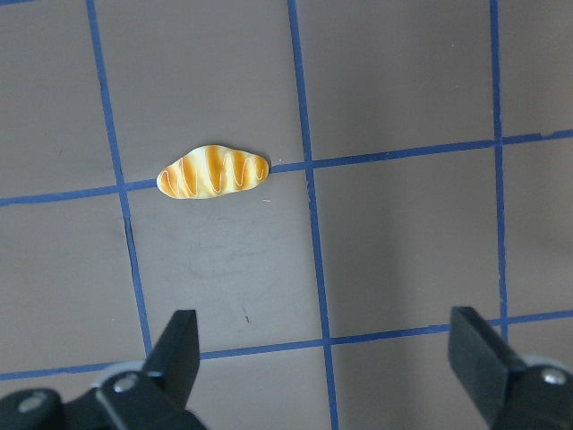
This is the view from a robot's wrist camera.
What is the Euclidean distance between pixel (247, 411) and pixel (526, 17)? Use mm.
approximately 618 millimeters
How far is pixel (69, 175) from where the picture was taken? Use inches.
approximately 20.7 inches
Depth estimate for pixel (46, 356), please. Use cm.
approximately 56.3 centimeters
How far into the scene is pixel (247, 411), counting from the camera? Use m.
approximately 0.577 meters
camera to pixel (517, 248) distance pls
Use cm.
approximately 54.4 centimeters
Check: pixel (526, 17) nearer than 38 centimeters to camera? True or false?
false
